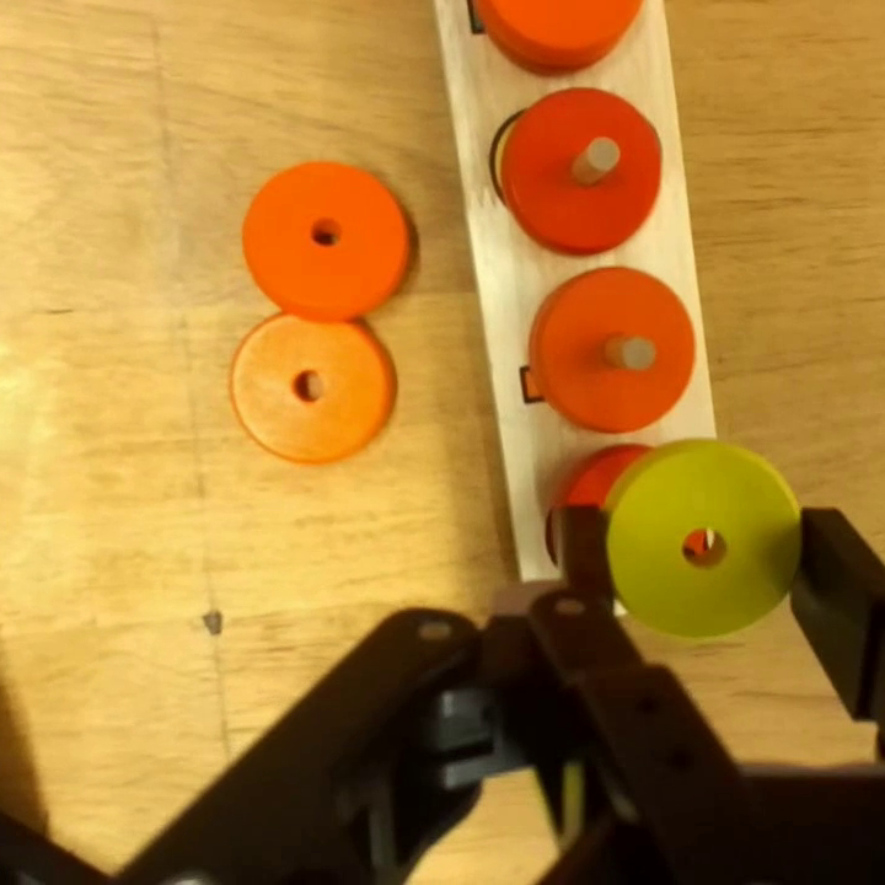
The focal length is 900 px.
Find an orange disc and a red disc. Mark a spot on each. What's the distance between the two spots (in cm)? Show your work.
Orange disc: pixel (326, 241), depth ≈ 21.5 cm
Red disc: pixel (578, 216), depth ≈ 20.4 cm
Difference across the image ≈ 6.0 cm
Depth difference = 21.5 - 20.4 = 1.1 cm
Total distance = √(difference across the image² + depth difference²) = √(6.0² + 1.1²) = 6.1 cm
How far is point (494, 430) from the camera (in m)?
0.231
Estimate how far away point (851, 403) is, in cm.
24.4
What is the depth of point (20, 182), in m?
0.209
